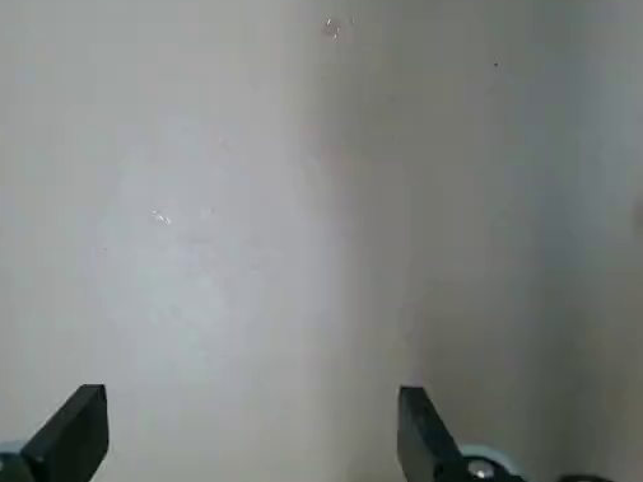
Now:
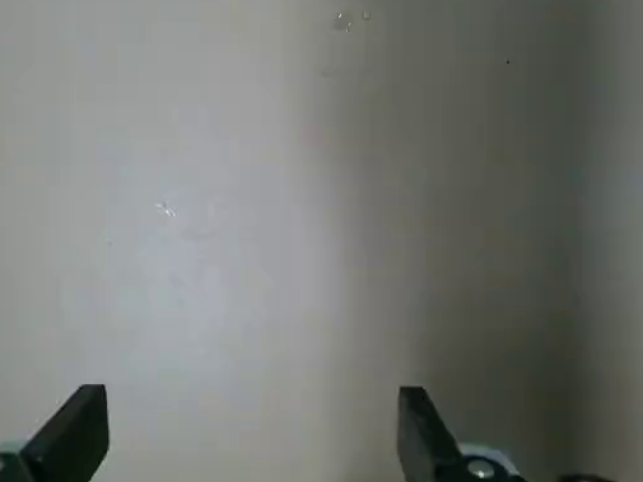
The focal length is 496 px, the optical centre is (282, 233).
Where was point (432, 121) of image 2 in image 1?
[424, 123]
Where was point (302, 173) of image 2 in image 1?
[296, 177]
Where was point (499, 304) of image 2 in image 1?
[495, 304]
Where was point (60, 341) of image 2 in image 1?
[60, 347]
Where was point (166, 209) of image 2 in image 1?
[162, 214]
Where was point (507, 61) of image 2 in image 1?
[497, 63]
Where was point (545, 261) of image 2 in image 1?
[540, 260]
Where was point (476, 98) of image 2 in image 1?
[468, 100]
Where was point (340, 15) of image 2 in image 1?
[329, 21]
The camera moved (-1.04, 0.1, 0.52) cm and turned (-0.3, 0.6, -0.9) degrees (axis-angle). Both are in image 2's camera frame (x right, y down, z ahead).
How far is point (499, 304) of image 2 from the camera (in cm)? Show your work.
In image 1: (495, 304)
Lens distortion: small
With the camera's turn undone = (495, 304) rotated by (0.3, -0.6, 0.9) degrees = (488, 304)
Shift in x = 488 - 499 = -11 px
Pixels from centre = 488 - 282 = 206 px
Depth = (focal length · move right - pixels from centre · move ahead) / shift = (496 · (-1.04) - 206 · 0.52) / (-11) = (-515.84 - 107.12) / (-11) = -622.96 / (-11) = 56.6 cm
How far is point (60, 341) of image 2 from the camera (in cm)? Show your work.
In image 1: (60, 347)
Lens distortion: small
With the camera's turn undone = (60, 347) rotated by (0.3, -0.6, 0.9) degrees = (52, 341)
Shift in x = 52 - 60 = -8 px, too small to triangulate
Estimated depth ≈ 57.5 cm
